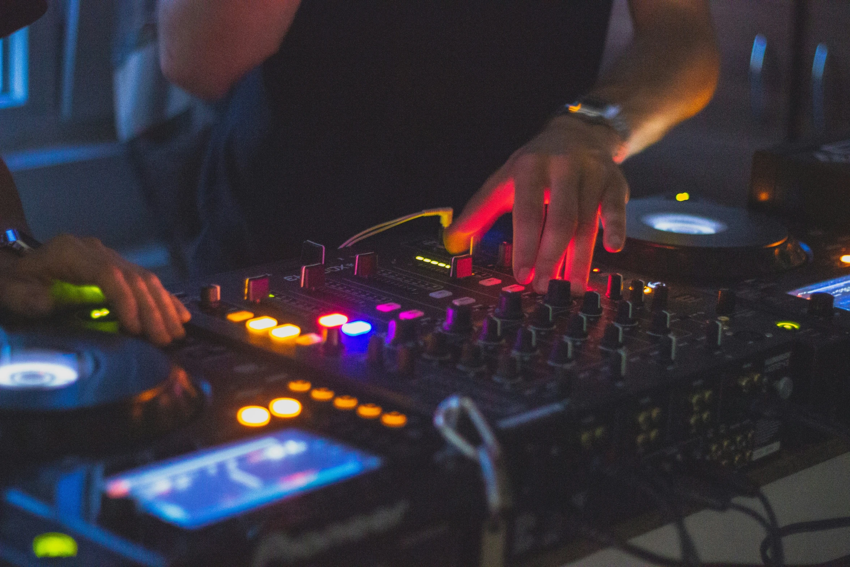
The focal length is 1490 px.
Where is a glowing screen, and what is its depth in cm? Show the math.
Pixel: (238, 478)
Opposite edges: (110, 495), (378, 457)
Size in pixels = sqrt((378 - 110)**2 + (495 - 457)**2) = 271 px
True size ~ 14.0 cm
Distance = focal length * true size / size in pixels = 1490 * 14.0 / 271 = 77.0 cm
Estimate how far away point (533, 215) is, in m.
1.071
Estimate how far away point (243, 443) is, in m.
0.804
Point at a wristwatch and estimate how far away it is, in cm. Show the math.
Pixel: (598, 115)
Opposite edges: (564, 105), (628, 125)
Size in pixels = sqrt((628 - 564)**2 + (125 - 105)**2) = 67 px
True size ~ 5.5 cm
Distance = focal length * true size / size in pixels = 1490 * 5.5 / 67 = 122.3 cm
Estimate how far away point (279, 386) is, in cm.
87.0
